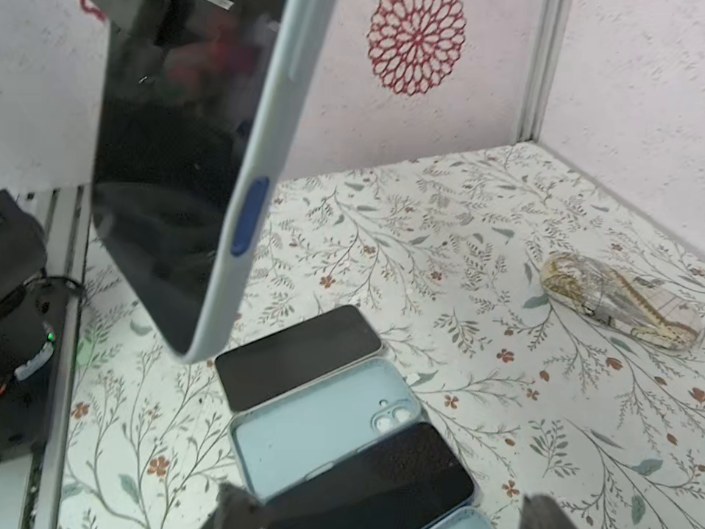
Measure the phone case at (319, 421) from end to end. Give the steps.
Actual size ≈ 14.9 cm
Opposite edges: (238, 464), (403, 379)
Size in the image = √((403 − 238)² + (464 − 379)²) = 186 px
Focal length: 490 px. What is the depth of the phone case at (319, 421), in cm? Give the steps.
Depth = focal length × actual size / size in the image = 490 × 14.9 / 186 = 39.3 cm
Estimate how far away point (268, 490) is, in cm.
36.1
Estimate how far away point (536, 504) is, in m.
0.09
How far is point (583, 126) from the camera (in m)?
0.83
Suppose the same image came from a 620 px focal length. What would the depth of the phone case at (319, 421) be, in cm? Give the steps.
Depth = focal length × actual size / size in the image = 620 × 14.9 / 186 = 49.7 cm
